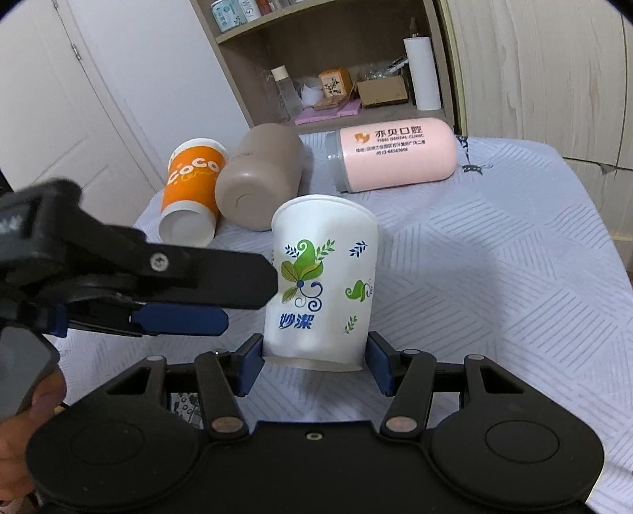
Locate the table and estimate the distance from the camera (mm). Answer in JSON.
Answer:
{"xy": [514, 285], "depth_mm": 157}

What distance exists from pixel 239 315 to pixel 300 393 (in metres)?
0.083

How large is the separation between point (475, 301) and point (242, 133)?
1.174 meters

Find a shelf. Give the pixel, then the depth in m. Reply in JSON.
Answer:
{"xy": [336, 59], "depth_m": 0.694}

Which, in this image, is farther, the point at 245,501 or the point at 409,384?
the point at 409,384

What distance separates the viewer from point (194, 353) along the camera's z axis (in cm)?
20.3

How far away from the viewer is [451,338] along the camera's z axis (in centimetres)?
15.1

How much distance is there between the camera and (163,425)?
0.171 ft

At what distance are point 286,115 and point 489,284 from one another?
77.5cm

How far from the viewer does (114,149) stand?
1.052 meters

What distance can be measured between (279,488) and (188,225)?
272mm

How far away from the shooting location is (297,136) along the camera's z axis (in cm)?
29.1

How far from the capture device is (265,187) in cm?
23.2

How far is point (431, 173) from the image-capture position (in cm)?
23.1

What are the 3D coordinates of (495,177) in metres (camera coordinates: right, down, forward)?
(0.173, -0.091, 0.228)

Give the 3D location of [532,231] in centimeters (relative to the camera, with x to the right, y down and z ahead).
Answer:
(16.8, -3.2, 17.7)

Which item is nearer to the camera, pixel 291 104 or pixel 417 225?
pixel 417 225

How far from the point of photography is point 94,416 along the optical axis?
49 mm

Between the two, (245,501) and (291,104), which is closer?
(245,501)
